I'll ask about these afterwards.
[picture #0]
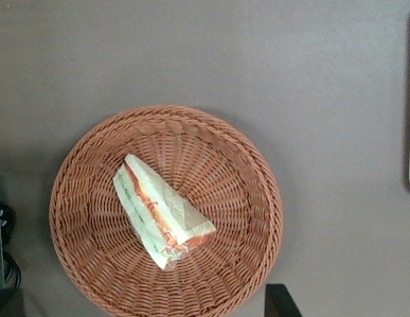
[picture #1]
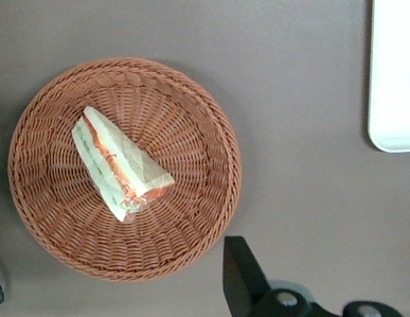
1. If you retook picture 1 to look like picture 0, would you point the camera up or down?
up
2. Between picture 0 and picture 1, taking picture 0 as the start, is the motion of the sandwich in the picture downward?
no
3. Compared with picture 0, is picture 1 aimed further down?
yes
